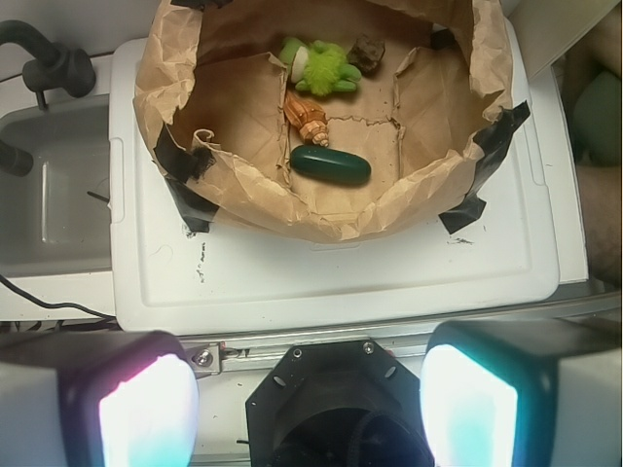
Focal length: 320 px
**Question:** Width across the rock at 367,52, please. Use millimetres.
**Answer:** Something like 27 millimetres.

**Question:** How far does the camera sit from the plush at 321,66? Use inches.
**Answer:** Somewhere near 10.8 inches.

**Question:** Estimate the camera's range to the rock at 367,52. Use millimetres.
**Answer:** Its depth is about 277 millimetres.

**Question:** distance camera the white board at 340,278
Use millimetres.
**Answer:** Roughly 285 millimetres from the viewpoint.

